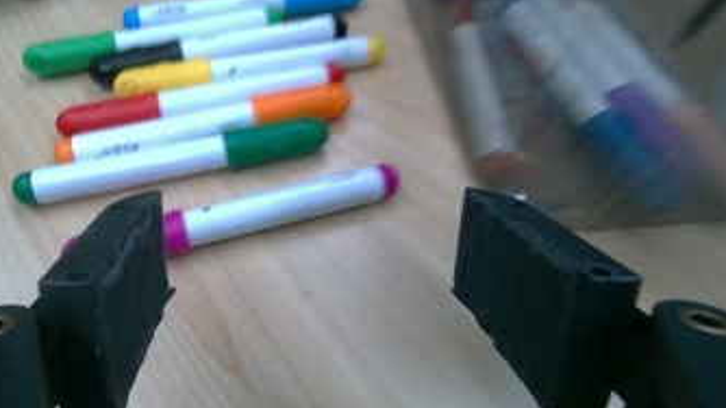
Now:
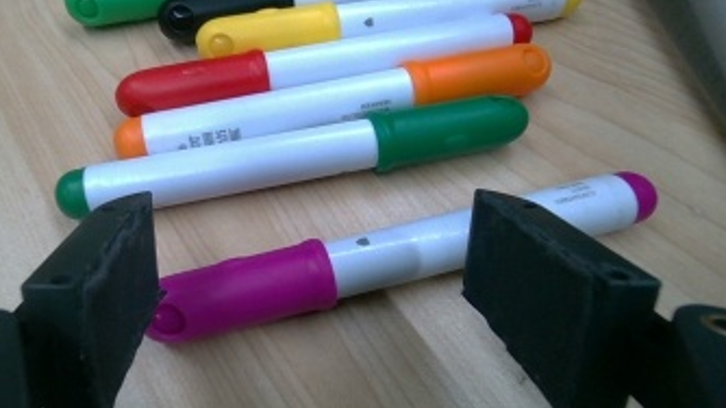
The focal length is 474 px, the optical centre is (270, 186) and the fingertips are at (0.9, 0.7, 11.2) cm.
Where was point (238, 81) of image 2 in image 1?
[139, 112]
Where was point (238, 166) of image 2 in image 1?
[136, 168]
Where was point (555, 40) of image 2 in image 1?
[369, 79]
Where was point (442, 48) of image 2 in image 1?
[277, 88]
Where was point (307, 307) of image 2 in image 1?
[171, 252]
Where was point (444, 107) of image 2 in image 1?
[274, 126]
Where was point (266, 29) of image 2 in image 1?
[161, 76]
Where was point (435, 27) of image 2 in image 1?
[276, 73]
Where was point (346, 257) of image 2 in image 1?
[195, 218]
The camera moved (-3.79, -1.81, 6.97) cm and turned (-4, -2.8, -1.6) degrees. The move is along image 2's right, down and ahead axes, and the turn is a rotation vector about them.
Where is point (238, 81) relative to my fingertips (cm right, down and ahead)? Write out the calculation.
In image 1: (139, 112)
Lens distortion: small
Without the rotation = (139, 112) rotated by (4, 2.8, 1.6) degrees = (165, 75)
Shift in x = 165 - 238 = -73 px
Pixels from centre = 165 - 270 = -105 px
Depth = (focal length * move right - pixels from centre * move ahead) / shift = (474 * (-3.79) - (-105) * 6.97) / (-73) = (-1796.46 - (-731.85)) / (-73) = -1064.61 / (-73) = 14.6 cm
Right of the camera = (x - centre x) * depth / focal length = (238 - 270) * 14.6 / 474 = -1.0 cm
Down from the camera = (y - centre y) * depth / focal length = (81 - 186) * 14.6 / 474 = -3.2 cm
From the fingertips = (right, down, depth) - fingertips = (-1.0, -3.2, 14.6) - (0.9, 0.7, 11.2) = (-1.9, -3.9, 3.4) cm
Between the fingers? no
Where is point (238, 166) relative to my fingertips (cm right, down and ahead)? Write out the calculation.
In image 1: (136, 168)
Lens distortion: small
Without the rotation = (136, 168) rotated by (4, 2.8, 1.6) degrees = (161, 132)
Shift in x = 161 - 238 = -77 px
Pixels from centre = 161 - 270 = -109 px
Depth = (focal length * move right - pixels from centre * move ahead) / shift = (474 * (-3.79) - (-109) * 6.97) / (-77) = (-1796.46 - (-759.73)) / (-77) = -1036.73 / (-77) = 13.5 cm
Right of the camera = (x - centre x) * depth / focal length = (238 - 270) * 13.5 / 474 = -0.9 cm
Down from the camera = (y - centre y) * depth / focal length = (166 - 186) * 13.5 / 474 = -0.6 cm
From the fingertips = (right, down, depth) - fingertips = (-0.9, -0.6, 13.5) - (0.9, 0.7, 11.2) = (-1.8, -1.3, 2.3) cm
Between the fingers? no
